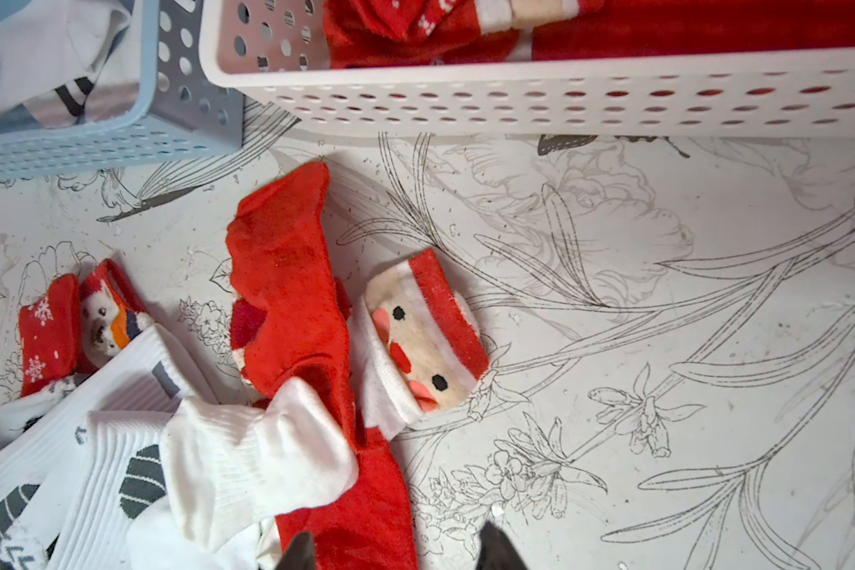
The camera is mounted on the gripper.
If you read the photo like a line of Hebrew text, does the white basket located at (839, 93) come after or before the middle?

Before

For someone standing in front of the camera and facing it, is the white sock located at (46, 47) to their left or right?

Right

